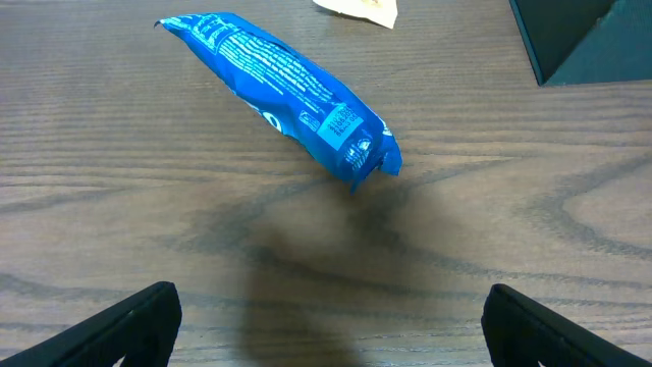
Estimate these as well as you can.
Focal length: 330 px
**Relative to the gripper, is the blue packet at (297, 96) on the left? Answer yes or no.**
yes

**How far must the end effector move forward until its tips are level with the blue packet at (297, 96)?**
about 0.12 m

